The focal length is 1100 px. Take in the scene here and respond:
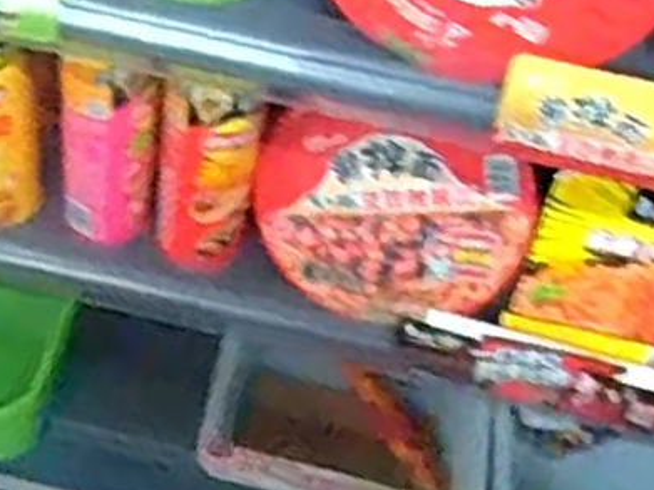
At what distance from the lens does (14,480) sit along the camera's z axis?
1113mm

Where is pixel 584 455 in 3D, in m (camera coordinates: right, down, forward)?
(0.225, 0.184, 1.045)

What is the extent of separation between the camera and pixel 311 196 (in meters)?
0.784

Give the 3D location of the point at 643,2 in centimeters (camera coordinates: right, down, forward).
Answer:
(15.4, -12.0, 55.7)

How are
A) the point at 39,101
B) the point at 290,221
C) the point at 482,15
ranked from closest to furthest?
the point at 482,15 → the point at 39,101 → the point at 290,221

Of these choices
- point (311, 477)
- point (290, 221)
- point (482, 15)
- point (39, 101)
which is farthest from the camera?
point (311, 477)

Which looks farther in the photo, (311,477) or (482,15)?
(311,477)

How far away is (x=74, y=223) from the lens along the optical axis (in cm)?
79.6

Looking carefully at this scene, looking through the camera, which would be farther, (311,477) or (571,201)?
(311,477)

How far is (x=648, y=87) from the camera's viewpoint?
57.9 cm

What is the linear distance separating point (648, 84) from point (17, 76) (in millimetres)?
380

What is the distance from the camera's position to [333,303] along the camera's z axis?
0.807 meters

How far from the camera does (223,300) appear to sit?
2.679 ft

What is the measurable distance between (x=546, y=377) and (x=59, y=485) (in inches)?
21.22

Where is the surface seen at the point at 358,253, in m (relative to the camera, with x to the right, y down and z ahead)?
(0.021, 0.005, 0.792)

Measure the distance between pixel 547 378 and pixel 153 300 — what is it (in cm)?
28.5

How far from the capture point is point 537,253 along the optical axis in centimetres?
77.5

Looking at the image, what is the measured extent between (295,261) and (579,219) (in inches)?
7.70

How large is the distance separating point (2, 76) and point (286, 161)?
209 millimetres

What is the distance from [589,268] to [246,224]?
233 millimetres

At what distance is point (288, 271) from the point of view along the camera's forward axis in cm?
80.6

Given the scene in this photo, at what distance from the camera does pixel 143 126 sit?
2.369 ft
